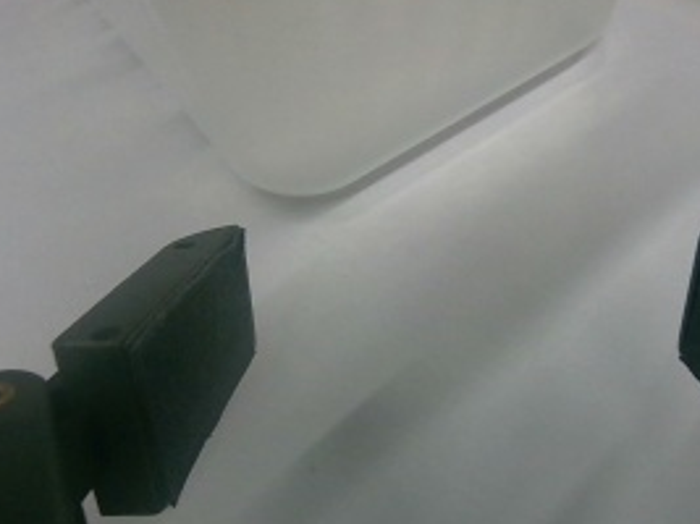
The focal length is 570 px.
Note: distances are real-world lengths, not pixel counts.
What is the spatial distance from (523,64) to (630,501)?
0.123 meters

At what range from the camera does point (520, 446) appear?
0.112 metres

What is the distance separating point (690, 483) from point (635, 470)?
1.1cm

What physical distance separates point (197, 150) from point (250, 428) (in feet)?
0.298

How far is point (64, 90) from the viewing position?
0.205 metres

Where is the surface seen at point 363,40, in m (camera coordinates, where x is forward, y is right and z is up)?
(0.124, 0.003, 0.048)

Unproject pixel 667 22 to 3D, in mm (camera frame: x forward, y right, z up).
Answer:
(190, 112, 86)

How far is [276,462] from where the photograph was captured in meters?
0.118

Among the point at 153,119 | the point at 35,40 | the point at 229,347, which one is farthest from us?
the point at 35,40

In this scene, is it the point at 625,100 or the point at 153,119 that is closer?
the point at 625,100

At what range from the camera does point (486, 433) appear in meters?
0.114

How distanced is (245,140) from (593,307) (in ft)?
0.296

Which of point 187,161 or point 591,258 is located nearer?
point 591,258

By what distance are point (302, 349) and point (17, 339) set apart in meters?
0.069

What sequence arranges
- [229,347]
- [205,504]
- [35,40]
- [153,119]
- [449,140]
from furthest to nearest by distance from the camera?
1. [35,40]
2. [153,119]
3. [449,140]
4. [205,504]
5. [229,347]

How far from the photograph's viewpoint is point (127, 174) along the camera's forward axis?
17.6cm

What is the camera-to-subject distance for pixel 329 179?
0.155 m

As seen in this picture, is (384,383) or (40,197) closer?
(384,383)

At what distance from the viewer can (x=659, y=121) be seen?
16.1 cm

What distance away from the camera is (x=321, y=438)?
0.392ft

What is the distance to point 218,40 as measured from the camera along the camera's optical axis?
0.111 m

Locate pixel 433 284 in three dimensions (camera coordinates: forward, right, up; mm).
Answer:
(138, 21, -5)

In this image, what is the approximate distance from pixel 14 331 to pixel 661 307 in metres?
0.155
